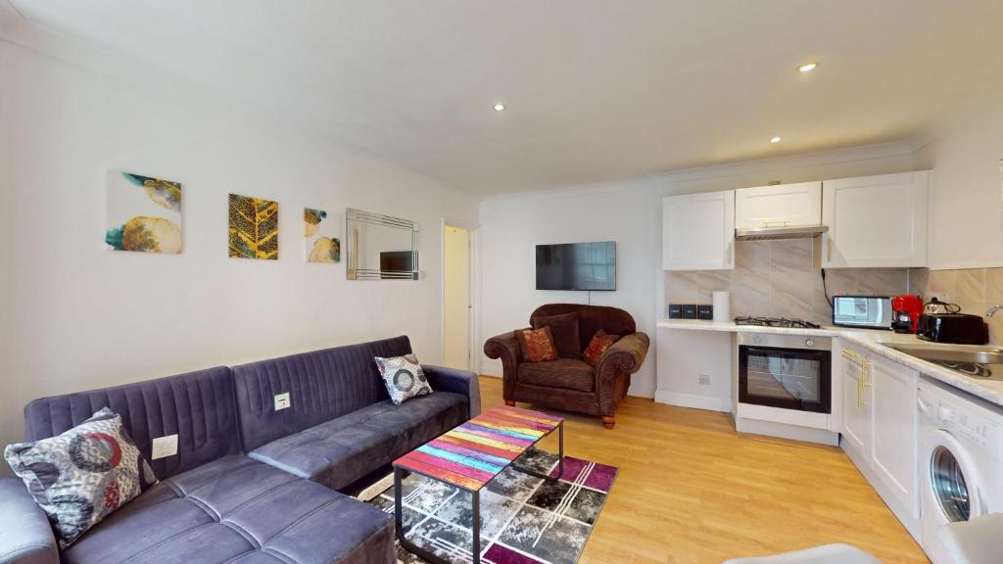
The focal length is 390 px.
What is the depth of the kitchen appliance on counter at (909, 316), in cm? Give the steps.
Edge pixels: (907, 294), (907, 333)
Real span ≈ 28.0 cm
Apparent span = 333 - 294 = 39 px
Distance = focal length × real span / apparent span = 390 × 28.0 / 39 = 280.0 cm
